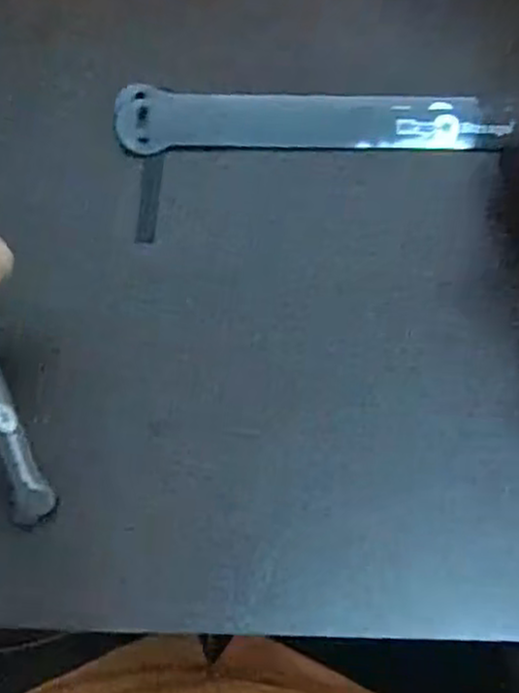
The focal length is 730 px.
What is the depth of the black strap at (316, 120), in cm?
35.9
